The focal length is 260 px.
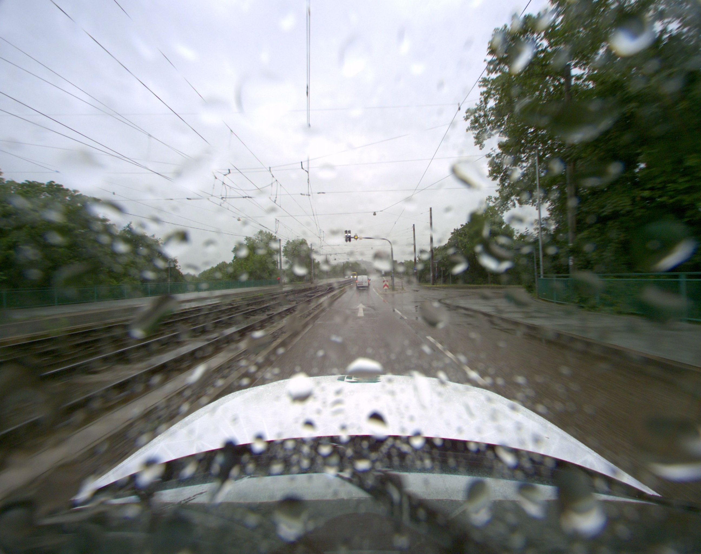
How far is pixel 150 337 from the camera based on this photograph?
24.7 feet

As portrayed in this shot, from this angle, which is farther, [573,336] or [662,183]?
[662,183]

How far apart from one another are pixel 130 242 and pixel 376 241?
50.3m

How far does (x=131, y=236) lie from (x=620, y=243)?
219 feet

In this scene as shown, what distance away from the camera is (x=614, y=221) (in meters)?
9.82

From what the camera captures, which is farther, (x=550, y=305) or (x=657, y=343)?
(x=550, y=305)

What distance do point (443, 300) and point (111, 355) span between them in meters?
15.0

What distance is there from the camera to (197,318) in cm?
1034

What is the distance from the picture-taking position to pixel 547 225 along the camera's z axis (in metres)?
17.6

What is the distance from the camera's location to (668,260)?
8.78 meters

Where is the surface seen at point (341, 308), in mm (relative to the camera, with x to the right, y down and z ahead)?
(-687, 1635, 13187)

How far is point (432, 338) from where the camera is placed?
6.50 m

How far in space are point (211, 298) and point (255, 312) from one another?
14334 millimetres

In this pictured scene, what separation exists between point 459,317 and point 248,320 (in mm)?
7956

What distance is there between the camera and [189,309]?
1350 cm

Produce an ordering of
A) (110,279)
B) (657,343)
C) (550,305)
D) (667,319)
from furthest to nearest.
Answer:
(110,279), (550,305), (667,319), (657,343)

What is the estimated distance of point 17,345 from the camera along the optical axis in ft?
21.7

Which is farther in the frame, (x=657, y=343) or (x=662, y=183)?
(x=662, y=183)

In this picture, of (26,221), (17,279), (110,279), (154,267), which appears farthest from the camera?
(154,267)

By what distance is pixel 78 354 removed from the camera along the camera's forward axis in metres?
5.76

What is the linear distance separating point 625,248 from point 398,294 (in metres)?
13.8

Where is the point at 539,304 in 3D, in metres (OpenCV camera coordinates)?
(8.34, 1.29, 11.92)

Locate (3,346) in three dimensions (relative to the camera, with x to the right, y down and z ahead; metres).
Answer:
(-8.72, 1.74, 6.49)
